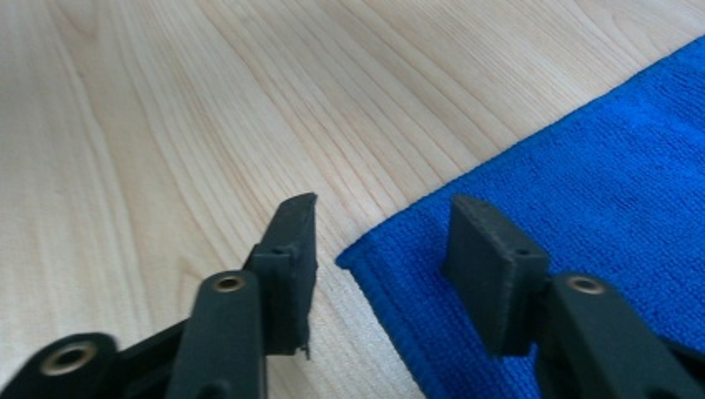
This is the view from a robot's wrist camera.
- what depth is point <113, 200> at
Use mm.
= 131
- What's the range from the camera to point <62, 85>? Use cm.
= 16.2
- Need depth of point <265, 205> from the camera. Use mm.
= 130
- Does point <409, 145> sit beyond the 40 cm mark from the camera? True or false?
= False
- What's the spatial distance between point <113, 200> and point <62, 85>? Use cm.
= 7.5
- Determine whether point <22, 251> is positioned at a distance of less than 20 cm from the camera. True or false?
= True
